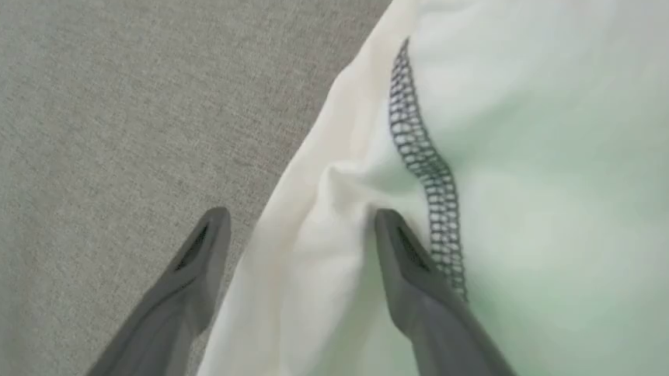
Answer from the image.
For point <103, 29> versus point <154, 245>, closer to the camera is point <154, 245>.
Relative to the camera, point <38, 25> sits at a depth of 0.20 metres.
Point <106, 221> is at a depth of 0.16 metres.
The distance from the camera to point <60, 271> is 0.16 metres.
The depth at point <39, 228> is 0.17 metres.
Measured from the camera, point <270, 151> is 0.14 metres away.
